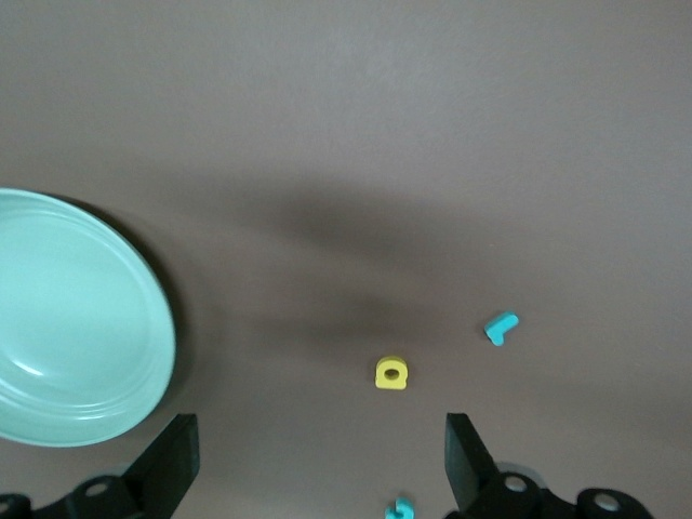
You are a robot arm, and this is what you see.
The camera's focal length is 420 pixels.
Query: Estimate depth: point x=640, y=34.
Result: 25.9 cm.
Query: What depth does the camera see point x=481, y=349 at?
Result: 32.3 cm.
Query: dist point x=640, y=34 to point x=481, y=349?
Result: 23.3 cm.
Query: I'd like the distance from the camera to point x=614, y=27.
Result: 25.8 cm.
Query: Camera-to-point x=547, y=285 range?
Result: 30.7 cm.
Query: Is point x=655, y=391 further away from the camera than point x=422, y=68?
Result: Yep.
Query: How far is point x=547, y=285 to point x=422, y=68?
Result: 17.7 cm.
